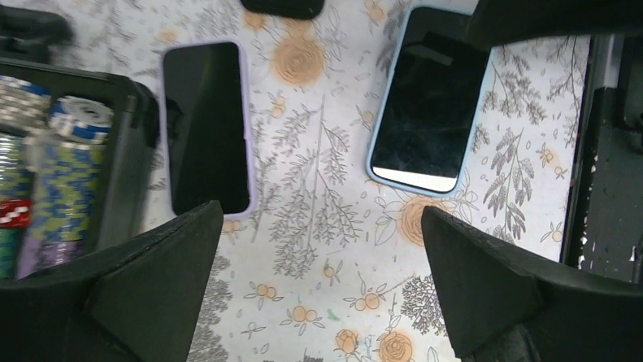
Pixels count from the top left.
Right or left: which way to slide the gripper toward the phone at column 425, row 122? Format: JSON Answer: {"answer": "right"}
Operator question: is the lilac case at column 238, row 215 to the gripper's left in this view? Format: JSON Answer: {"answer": true}
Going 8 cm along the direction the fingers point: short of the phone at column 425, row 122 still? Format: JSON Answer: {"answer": true}
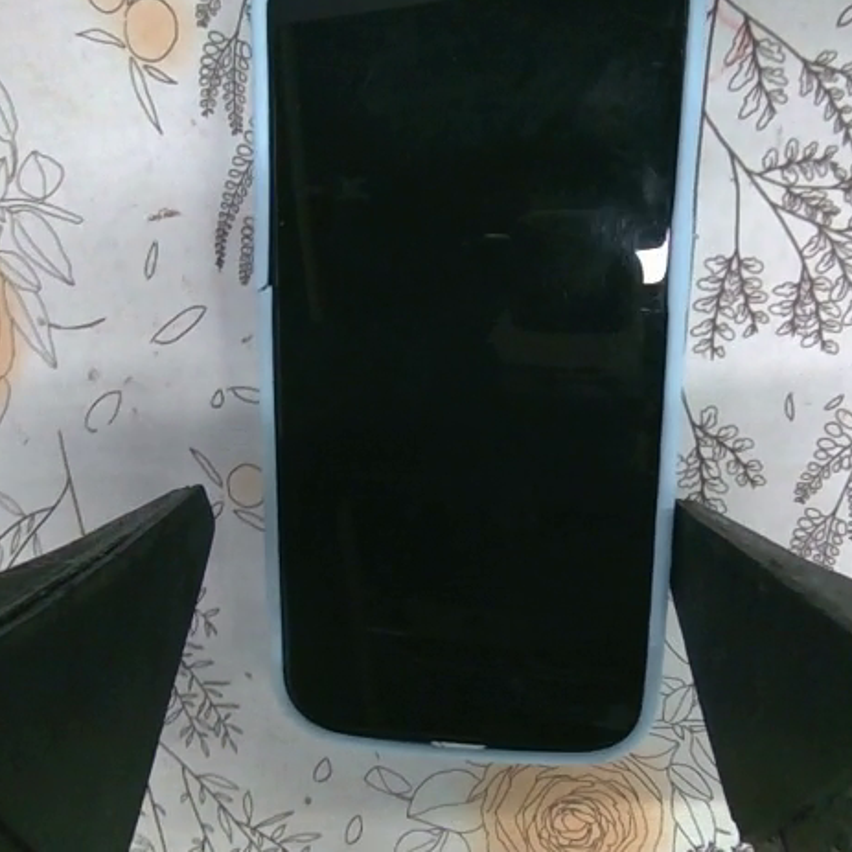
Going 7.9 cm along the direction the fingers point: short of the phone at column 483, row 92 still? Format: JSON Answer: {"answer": false}
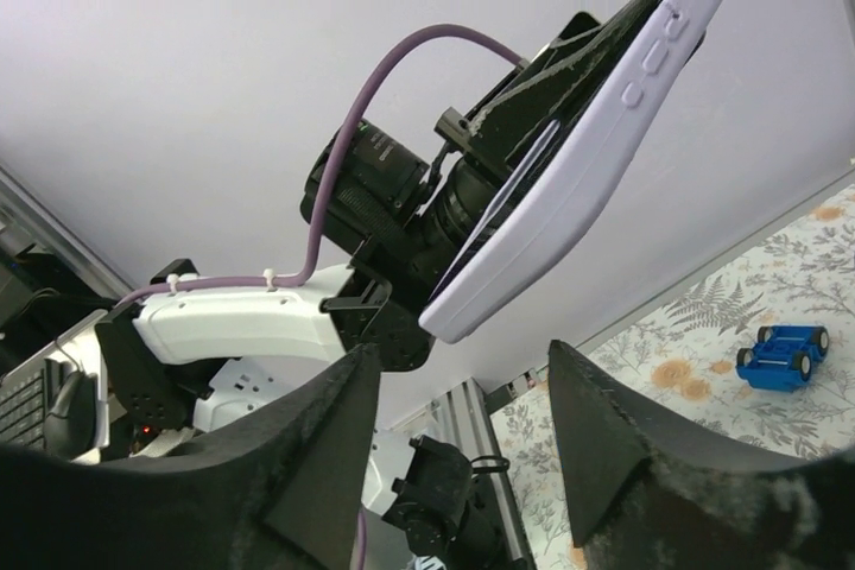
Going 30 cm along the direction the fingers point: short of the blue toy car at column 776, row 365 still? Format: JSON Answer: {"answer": false}
